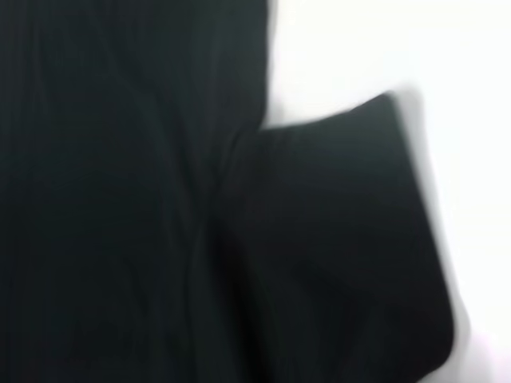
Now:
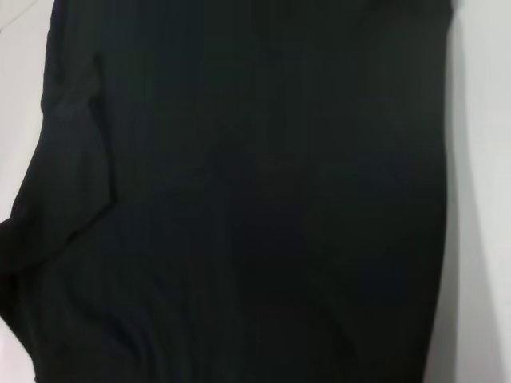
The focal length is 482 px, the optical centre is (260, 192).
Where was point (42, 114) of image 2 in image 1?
out of view
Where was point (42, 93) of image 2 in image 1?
out of view
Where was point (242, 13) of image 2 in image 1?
[70, 198]
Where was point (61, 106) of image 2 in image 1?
out of view
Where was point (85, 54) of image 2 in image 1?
out of view
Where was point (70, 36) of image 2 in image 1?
out of view
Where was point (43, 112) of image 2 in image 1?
out of view
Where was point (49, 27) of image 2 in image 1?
out of view
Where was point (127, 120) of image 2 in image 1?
out of view
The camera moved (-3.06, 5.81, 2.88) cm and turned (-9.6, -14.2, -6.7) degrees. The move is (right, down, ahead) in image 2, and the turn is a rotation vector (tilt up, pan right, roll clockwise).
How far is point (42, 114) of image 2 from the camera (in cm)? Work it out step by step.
In image 1: out of view, so can't triangulate
Depth by eye ≈ 54.2 cm
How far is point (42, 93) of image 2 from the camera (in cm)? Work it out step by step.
In image 1: out of view, so can't triangulate
Depth by eye ≈ 55.5 cm
